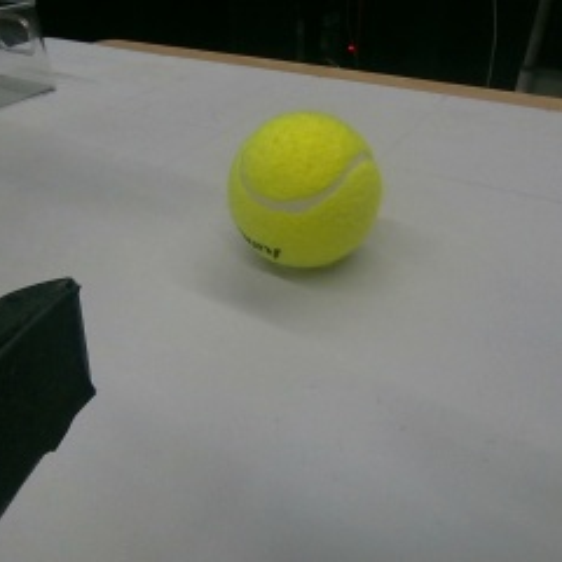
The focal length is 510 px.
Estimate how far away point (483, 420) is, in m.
0.169
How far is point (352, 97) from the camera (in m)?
0.428
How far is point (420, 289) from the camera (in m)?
0.225
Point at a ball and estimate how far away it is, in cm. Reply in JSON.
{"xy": [305, 183], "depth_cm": 19.2}
